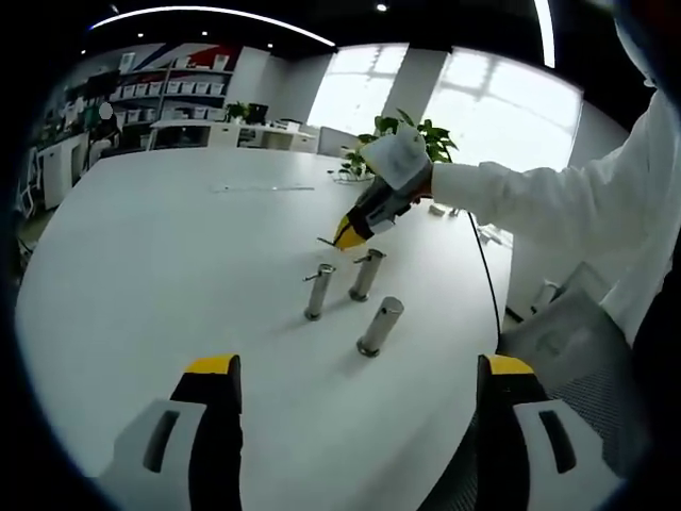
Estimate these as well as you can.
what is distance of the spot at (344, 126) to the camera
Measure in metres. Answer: 3.184 m.
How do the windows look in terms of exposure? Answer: Very bright and overexposed
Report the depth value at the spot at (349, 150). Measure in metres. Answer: 1.648 m.
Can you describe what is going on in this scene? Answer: A person in a white top is reaching over a large white table with a hand-held tool that has a yellow tip, close to some silver metal cylinders. The jaws of another gripper are in the foreground. Behind the table are plants, bright windows and shelves of white containers.
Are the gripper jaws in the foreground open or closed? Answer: Open
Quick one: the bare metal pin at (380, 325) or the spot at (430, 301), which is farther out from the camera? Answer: The spot at (430, 301).
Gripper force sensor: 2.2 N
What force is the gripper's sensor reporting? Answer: 2.2 N
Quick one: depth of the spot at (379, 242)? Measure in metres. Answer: 0.445 m.
